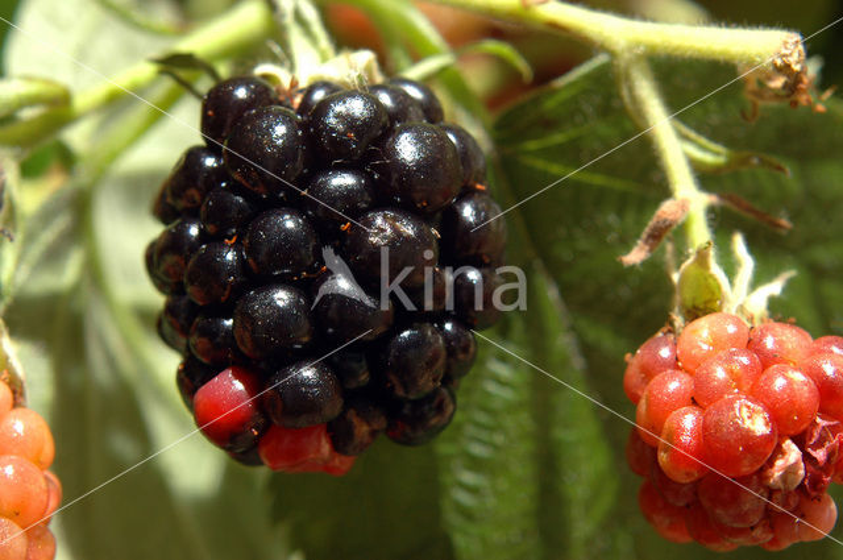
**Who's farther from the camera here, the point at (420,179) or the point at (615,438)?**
The point at (615,438)

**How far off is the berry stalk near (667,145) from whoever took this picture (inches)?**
Roughly 3.1 in

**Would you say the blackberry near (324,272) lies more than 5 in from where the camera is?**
No

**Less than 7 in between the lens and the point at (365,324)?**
Yes

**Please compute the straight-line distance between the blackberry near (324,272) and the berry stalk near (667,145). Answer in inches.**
Roughly 0.9 in

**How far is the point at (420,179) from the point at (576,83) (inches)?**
Roughly 0.9 in

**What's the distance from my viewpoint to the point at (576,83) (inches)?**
Roughly 3.6 in

